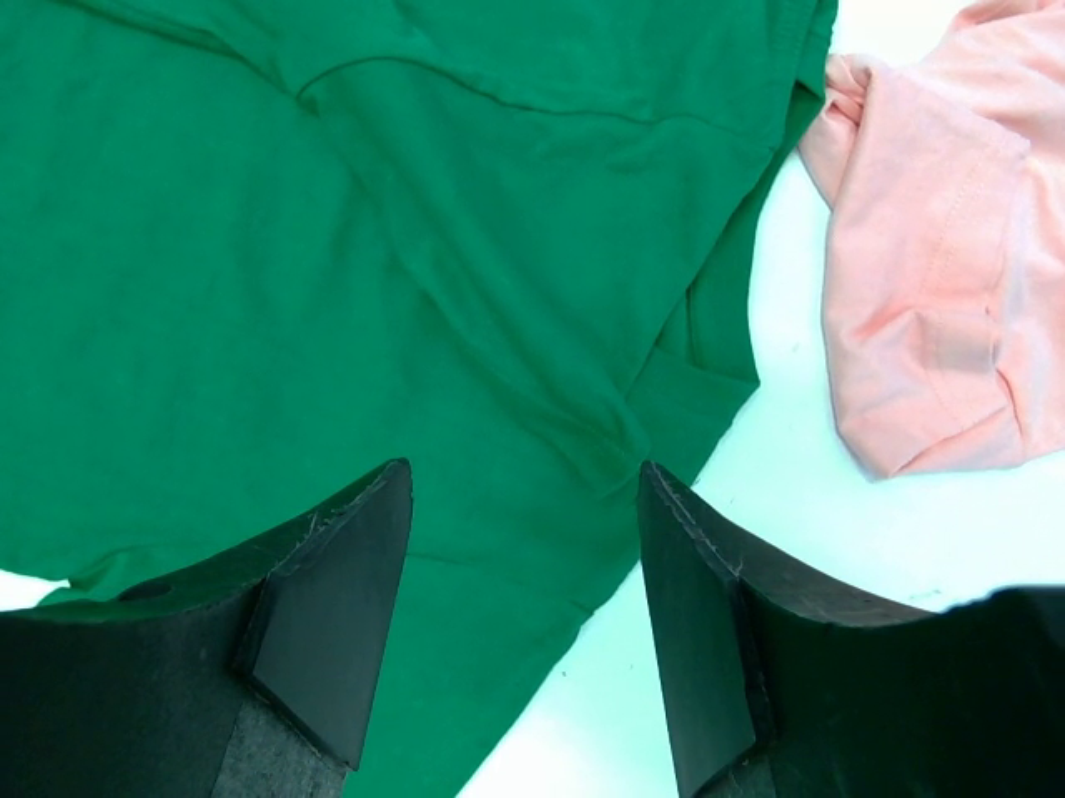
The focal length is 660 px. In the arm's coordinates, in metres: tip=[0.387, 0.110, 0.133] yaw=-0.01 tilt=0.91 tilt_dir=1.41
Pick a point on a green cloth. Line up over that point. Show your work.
Green cloth: pixel (320, 240)
Spot straight below the gripper: (478, 447)
Gap right in the picture ≈ -0.063 m
Gap up in the picture ≈ 0.082 m
Picture right, in the arm's axes = (cos(yaw), sin(yaw)) = (cos(-0.01), sin(-0.01)) = (1.000, -0.010)
Picture up, in the arm's axes = (-sin(yaw), cos(yaw)) = (0.010, 1.000)
Move = gap right × picture right + gap up × picture up = -0.063 × (1.000, -0.010) + 0.082 × (0.010, 1.000) = (-0.062, 0.083) m
New position = tip + move = (0.387, 0.110) + (-0.062, 0.083) = (0.325, 0.193) m
Length of the move = √((-0.062)² + 0.083²) = 0.104 m
Lined up before the move (within 0.02 m)? 0.104 ≥ 0.02, so no
